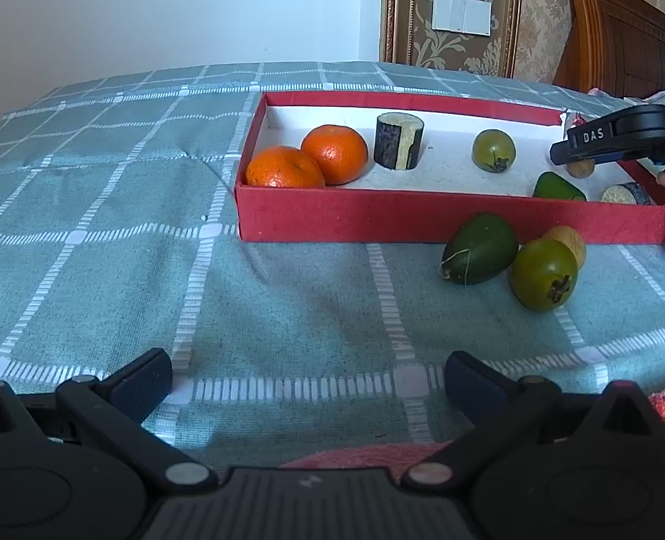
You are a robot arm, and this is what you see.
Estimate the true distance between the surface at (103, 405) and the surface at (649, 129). About 28.0 cm
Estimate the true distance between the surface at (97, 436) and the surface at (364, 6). About 94.1 cm
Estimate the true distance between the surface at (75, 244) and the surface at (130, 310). About 7.7 cm
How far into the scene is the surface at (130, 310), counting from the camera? About 17.2 cm
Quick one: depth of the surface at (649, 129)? About 17.9 cm
